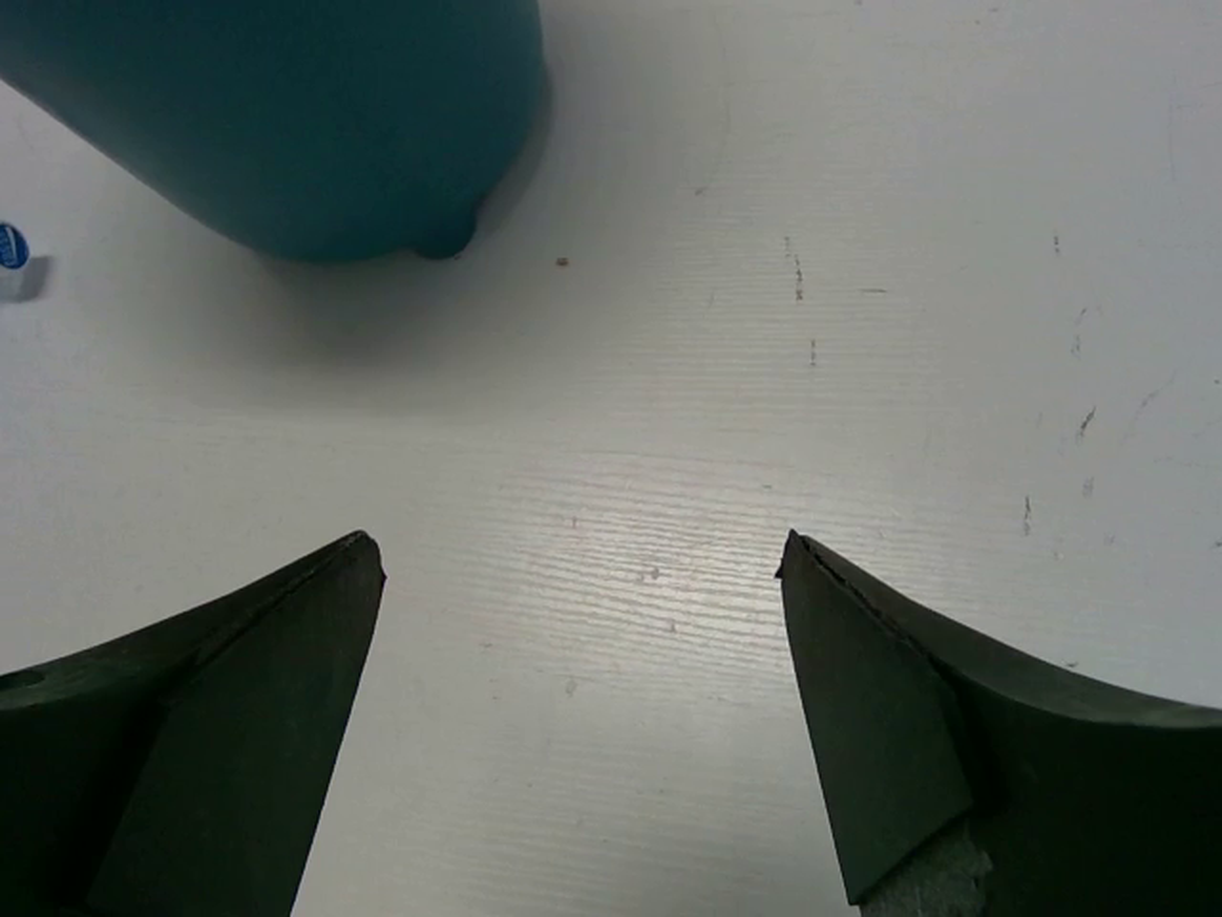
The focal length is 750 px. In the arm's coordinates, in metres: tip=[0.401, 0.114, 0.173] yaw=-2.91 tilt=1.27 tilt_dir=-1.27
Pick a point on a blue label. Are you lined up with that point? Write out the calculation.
Blue label: at (14, 253)
Spot straight below the gripper: (687, 654)
Error right in the picture ≈ -0.367 m
Error up in the picture ≈ 0.224 m
Picture right, in the arm's axes = (cos(yaw), sin(yaw)) = (cos(-2.91), sin(-2.91)) = (-0.973, -0.230)
Picture up, in the arm's axes = (-sin(yaw), cos(yaw)) = (0.230, -0.973)
Move = error right * picture right + error up * picture up = -0.367 * (-0.973, -0.230) + 0.224 * (0.230, -0.973) = (0.409, -0.134) m
Target = tip + move = (0.401, 0.114) + (0.409, -0.134) = (0.810, -0.020) m
Distance to move = sqrt(0.409^2 + (-0.134)^2) = 0.430 m
Lined up (within 0.02 m)? 0.430 >= 0.02, so no
